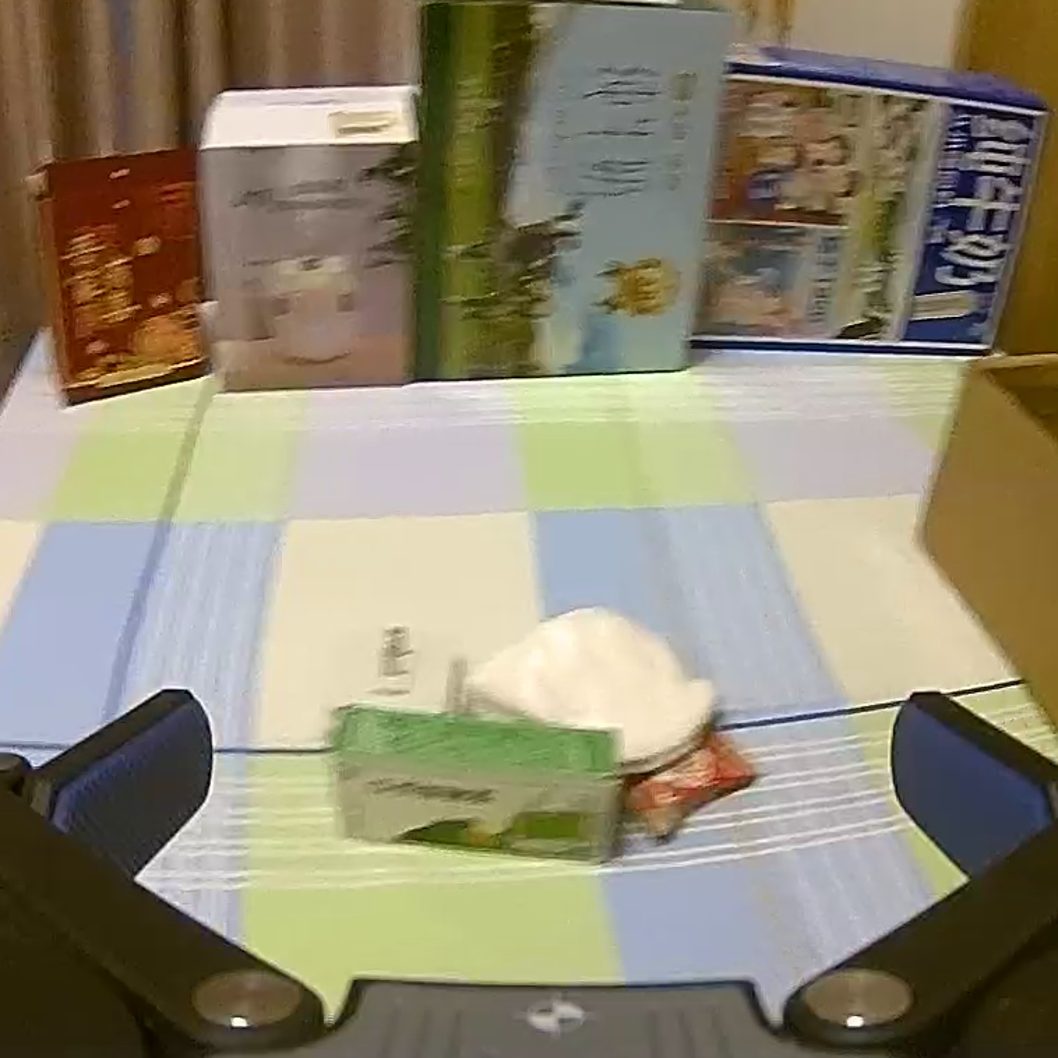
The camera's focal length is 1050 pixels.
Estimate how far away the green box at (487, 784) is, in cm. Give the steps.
Real size ≈ 11.4 cm
Endpoints: (334, 769), (621, 798)
Size in the image = √((621 - 334)² + (798 - 769)²) = 288 px
Distance from the camera = focal length · real size / size in the image = 1050 · 11.4 / 288 = 41.6 cm
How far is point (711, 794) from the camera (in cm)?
44.6
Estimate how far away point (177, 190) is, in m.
0.62
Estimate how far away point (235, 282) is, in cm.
65.0
